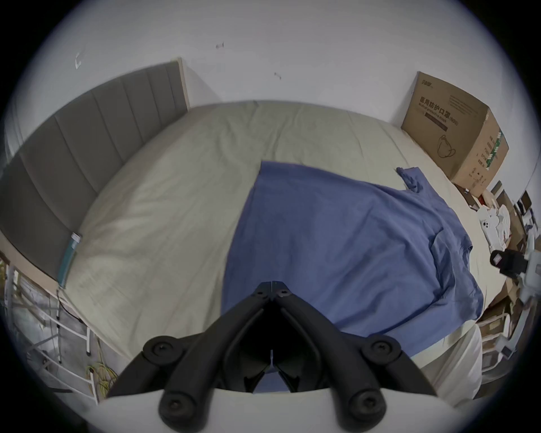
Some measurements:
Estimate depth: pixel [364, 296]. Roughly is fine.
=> 19 centimeters.
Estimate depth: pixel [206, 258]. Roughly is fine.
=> 23 centimeters.
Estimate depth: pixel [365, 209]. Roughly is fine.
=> 29 centimeters.
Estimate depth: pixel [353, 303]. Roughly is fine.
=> 19 centimeters.
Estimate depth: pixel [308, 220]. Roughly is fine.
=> 27 centimeters.
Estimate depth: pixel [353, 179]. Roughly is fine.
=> 34 centimeters.
